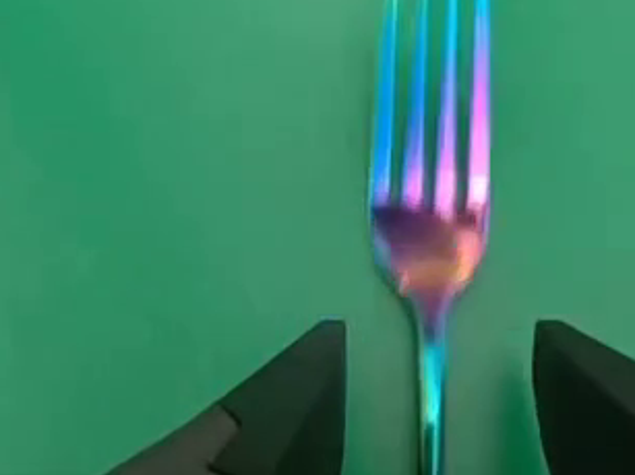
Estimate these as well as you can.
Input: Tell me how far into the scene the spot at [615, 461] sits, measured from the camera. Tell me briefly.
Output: Maybe 73mm.
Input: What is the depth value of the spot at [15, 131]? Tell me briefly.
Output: That's 142mm.
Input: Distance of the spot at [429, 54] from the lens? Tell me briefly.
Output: Close to 138mm.
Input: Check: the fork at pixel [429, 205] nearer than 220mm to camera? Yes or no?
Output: Yes.
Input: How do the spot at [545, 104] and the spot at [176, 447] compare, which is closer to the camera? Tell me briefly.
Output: Pretty sure it's the spot at [176, 447].
